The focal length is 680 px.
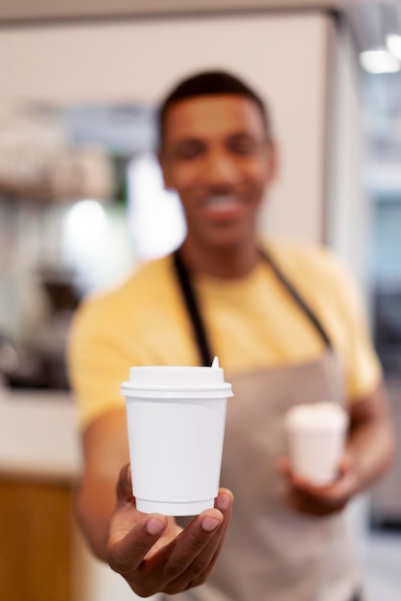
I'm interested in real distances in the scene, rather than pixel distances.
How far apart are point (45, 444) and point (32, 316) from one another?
0.55 ft

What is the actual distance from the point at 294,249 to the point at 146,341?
1.17 ft

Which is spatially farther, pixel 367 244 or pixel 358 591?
pixel 367 244

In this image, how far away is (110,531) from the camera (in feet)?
0.73

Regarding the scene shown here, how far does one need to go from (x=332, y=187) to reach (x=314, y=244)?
0.28 feet

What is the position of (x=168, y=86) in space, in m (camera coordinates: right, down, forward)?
(-0.04, -0.25, 0.79)

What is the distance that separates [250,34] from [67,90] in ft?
0.72

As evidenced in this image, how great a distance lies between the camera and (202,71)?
0.44 m

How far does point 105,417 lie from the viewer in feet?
1.34

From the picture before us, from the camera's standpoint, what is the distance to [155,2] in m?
0.61

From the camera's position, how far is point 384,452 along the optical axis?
72cm

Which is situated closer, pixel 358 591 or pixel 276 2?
pixel 358 591

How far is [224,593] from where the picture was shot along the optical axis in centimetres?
41

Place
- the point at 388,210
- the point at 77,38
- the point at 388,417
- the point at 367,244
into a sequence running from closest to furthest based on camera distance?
the point at 77,38 → the point at 388,417 → the point at 367,244 → the point at 388,210

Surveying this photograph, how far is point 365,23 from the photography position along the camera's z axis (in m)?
0.47

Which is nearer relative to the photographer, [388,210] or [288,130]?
[288,130]

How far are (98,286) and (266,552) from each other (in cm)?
45

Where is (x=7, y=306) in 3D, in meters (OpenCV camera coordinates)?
(-0.24, 0.01, 0.85)

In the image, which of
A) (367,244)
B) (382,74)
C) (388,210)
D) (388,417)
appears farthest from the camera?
(388,210)

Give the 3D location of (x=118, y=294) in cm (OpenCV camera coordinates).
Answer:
(-6, 0, 53)

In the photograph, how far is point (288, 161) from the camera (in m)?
0.85

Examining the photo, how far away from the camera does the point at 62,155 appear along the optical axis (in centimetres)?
87

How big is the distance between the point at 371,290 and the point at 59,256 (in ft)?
4.94
